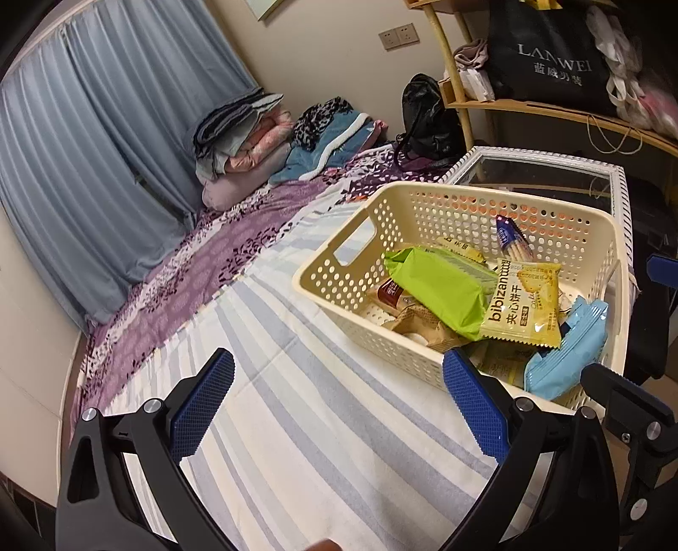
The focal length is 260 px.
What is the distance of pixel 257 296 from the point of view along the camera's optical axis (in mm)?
484

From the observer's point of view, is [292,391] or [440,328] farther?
[292,391]

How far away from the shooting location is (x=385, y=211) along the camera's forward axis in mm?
322

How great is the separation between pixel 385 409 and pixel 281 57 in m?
1.72

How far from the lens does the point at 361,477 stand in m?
0.18

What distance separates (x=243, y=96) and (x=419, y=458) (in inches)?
58.97

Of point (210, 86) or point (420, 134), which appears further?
point (210, 86)

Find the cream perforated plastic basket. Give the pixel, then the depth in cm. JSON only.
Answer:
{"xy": [339, 293], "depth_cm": 29.8}

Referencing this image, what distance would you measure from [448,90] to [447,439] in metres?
0.74

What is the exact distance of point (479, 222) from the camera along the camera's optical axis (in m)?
0.26

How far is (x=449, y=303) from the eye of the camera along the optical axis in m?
0.18

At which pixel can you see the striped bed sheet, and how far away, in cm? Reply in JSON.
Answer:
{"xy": [297, 403], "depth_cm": 27.1}

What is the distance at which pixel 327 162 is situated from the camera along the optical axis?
3.568 feet

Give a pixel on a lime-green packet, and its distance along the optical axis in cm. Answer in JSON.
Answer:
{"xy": [441, 293], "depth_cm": 19.1}

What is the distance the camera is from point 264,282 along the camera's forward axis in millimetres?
510

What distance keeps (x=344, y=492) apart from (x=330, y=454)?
0.04 metres

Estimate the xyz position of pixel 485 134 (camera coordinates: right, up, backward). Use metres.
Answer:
(0.557, 0.535, -0.746)

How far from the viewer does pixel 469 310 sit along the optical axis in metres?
0.16

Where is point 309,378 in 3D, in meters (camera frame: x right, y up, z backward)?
(-0.031, -0.118, -0.289)

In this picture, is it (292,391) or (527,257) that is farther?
(292,391)
